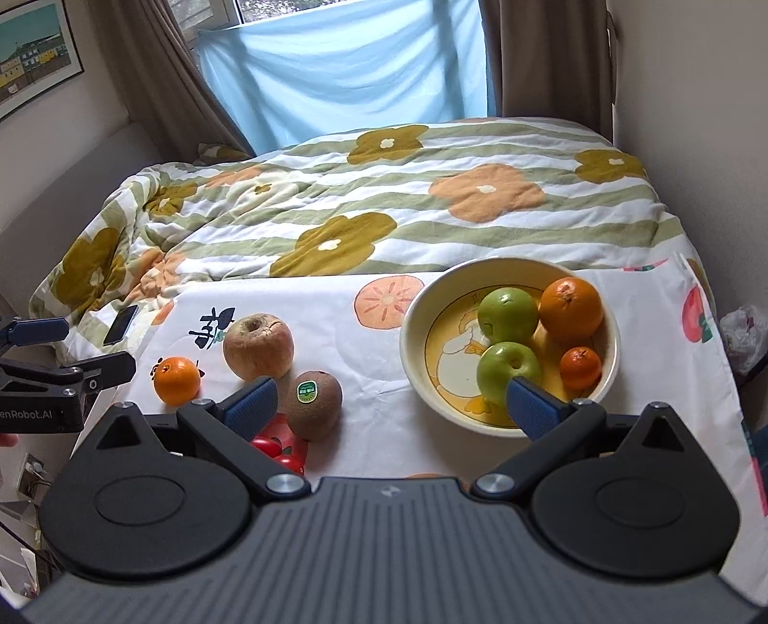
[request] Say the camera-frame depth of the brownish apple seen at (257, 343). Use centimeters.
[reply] Depth: 31.5 cm.
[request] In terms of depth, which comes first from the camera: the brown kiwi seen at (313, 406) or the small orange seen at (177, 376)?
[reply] The brown kiwi, by the look of it.
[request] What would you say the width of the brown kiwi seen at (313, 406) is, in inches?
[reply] I'd say 1.9 in.
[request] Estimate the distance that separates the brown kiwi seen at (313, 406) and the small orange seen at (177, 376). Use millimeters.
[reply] My estimate is 170 mm.
